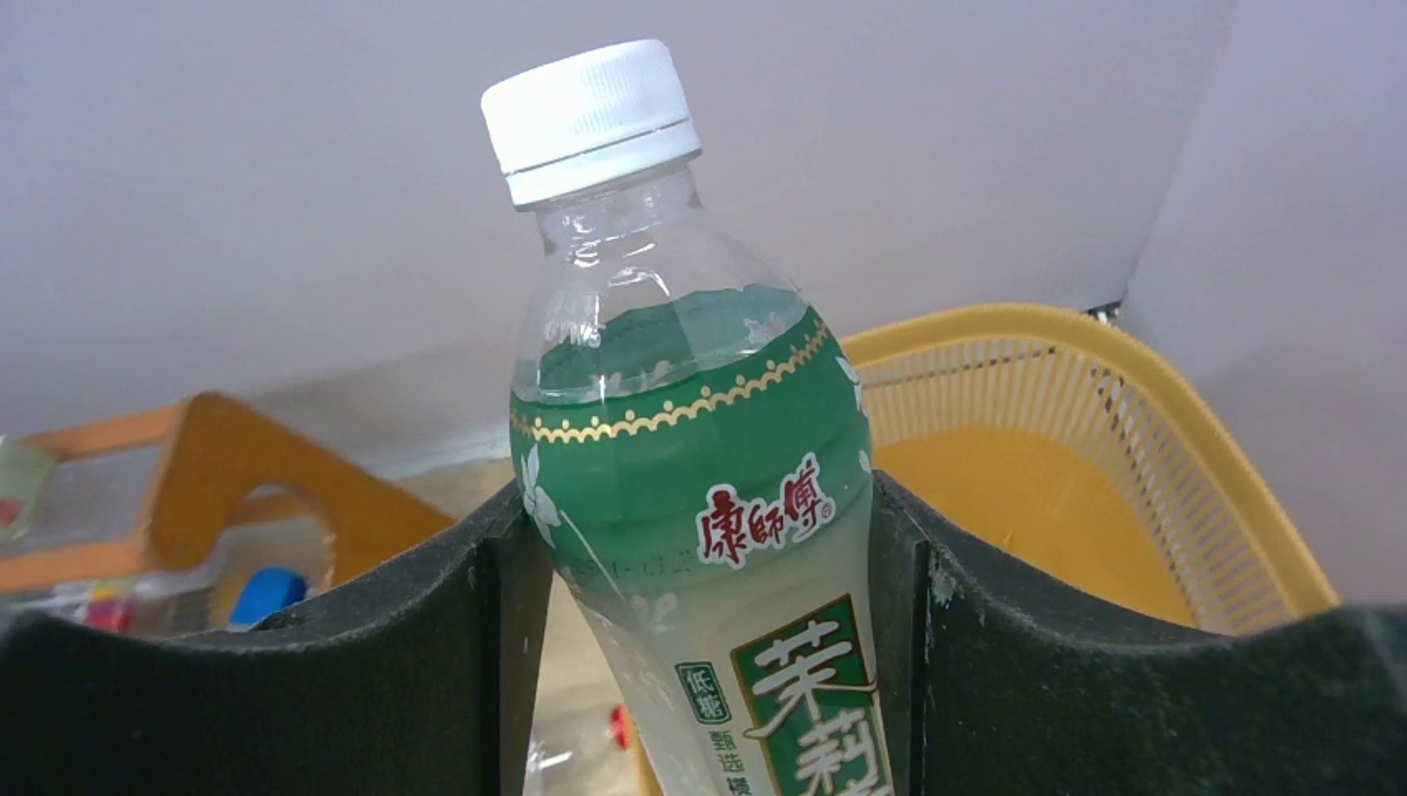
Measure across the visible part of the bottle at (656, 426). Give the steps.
Actual size ≈ 5.4 cm
Edges: (510, 439), (863, 409)
Size in the image = √((863 - 510)² + (439 - 409)²) = 354 px
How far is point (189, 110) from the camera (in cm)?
37.5
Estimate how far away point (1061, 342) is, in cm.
31.1
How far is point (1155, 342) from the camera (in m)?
0.571
